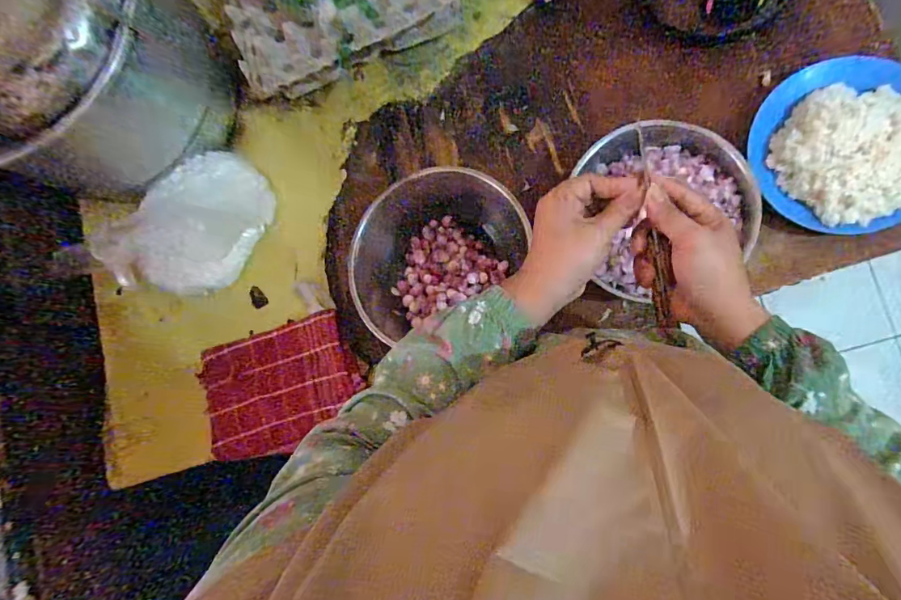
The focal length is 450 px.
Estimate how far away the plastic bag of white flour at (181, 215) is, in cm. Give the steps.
Opposite edges: (119, 286), (260, 172)
Actual size ≈ 25.5 cm
Size in pixels = sqrt((260 - 119)^2 + (286 - 172)^2) = 181 px
Depth = focal length * actual size / size in pixels = 450 * 25.5 / 181 = 63.4 cm
